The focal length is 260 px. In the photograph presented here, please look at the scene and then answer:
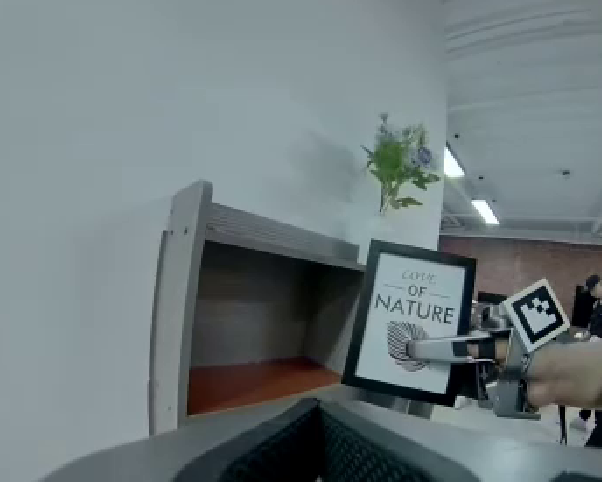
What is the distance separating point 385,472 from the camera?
5.9 cm

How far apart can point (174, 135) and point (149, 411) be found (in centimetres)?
41.9

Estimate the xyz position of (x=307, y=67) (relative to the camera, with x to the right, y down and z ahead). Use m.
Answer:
(0.009, -0.377, 0.528)

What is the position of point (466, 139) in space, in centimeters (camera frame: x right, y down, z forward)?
(173.2, -112.4, 246.1)

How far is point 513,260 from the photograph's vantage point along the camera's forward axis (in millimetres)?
3827

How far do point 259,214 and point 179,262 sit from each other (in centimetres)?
20.0

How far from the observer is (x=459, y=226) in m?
4.606

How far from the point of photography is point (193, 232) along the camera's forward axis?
26.8cm

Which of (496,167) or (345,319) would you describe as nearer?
(345,319)

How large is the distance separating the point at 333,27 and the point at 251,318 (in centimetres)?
70.8

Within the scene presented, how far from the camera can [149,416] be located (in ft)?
1.081

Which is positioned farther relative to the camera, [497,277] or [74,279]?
[497,277]

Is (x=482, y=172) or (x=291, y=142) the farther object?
(x=482, y=172)

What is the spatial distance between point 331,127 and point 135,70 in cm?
40.0

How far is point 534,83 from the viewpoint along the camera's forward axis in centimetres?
138.7

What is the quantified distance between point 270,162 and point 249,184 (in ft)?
0.207

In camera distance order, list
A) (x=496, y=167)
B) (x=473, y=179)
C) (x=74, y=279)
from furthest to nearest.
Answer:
(x=473, y=179), (x=496, y=167), (x=74, y=279)

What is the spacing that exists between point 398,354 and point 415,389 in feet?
0.172

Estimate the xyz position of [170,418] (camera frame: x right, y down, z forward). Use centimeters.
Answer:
(-16.1, 20.7, 26.0)

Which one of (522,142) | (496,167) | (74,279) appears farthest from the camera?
(496,167)

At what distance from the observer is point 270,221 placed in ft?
1.534

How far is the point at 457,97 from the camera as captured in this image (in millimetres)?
1922

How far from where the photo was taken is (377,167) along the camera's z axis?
0.552 meters
